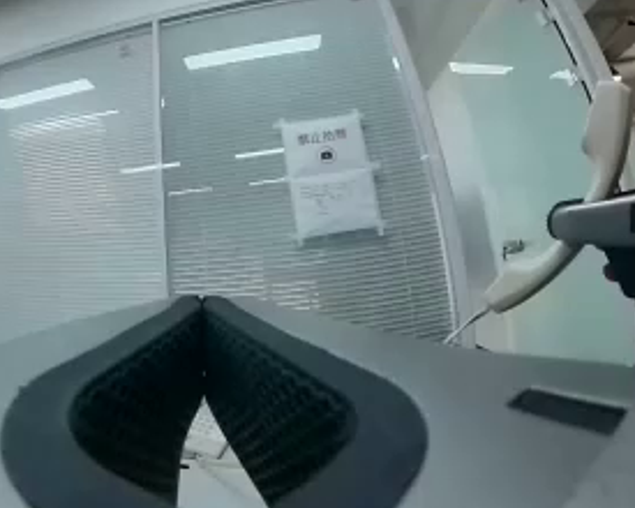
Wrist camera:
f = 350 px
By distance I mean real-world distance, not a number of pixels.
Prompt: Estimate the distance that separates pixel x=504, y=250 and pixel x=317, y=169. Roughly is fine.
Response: Close to 93 cm.

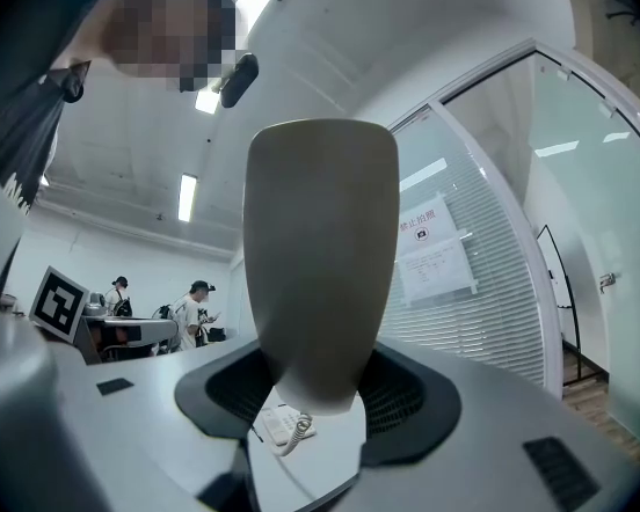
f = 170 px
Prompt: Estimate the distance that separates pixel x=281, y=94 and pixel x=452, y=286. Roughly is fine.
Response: Close to 251 cm.

